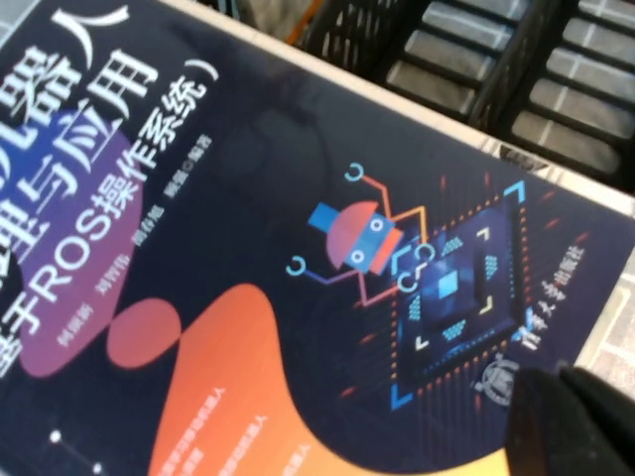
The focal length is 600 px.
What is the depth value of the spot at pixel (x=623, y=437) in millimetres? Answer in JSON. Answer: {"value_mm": 89}
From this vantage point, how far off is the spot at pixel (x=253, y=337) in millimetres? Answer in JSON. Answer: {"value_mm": 193}
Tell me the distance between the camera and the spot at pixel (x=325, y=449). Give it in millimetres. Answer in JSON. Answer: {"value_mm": 180}
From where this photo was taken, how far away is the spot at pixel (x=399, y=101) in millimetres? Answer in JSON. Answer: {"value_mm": 215}
